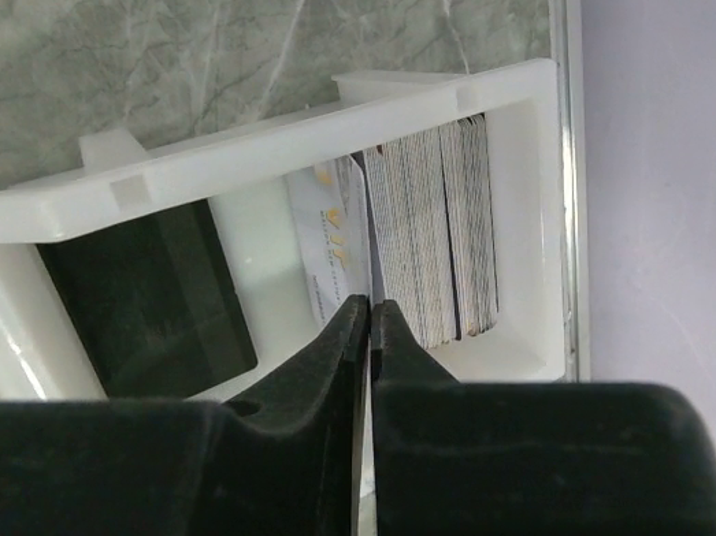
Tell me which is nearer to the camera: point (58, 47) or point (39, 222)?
point (39, 222)

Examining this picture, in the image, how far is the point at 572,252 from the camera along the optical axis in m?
0.334

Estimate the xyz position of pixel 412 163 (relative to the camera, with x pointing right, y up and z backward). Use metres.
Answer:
(0.018, 0.034, -0.170)

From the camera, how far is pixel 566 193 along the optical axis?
31.2 cm

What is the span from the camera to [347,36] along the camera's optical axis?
0.671 ft

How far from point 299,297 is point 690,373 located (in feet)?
0.856

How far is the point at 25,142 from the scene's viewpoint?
171mm

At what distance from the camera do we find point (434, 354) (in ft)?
0.662

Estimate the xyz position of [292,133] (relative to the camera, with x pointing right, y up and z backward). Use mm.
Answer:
(-15, 32, -127)

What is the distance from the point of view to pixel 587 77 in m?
0.297

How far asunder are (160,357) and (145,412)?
18.7cm

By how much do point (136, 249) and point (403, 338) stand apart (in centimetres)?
12.3

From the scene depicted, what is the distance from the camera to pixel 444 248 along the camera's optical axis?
0.617 ft

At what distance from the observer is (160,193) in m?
0.118

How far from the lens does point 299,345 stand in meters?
0.236

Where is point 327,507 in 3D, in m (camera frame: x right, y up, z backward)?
(-0.003, -0.027, -0.062)

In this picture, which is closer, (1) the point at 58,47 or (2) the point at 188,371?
(1) the point at 58,47

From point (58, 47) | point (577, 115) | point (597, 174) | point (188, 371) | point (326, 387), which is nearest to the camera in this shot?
point (326, 387)

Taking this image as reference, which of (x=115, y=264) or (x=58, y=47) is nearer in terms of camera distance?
(x=58, y=47)

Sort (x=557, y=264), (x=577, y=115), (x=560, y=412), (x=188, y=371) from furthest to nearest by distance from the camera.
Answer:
(x=577, y=115)
(x=188, y=371)
(x=557, y=264)
(x=560, y=412)

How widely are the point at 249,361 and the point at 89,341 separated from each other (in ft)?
0.197

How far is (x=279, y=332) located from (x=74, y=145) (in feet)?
0.341

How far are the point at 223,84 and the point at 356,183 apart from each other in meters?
0.066
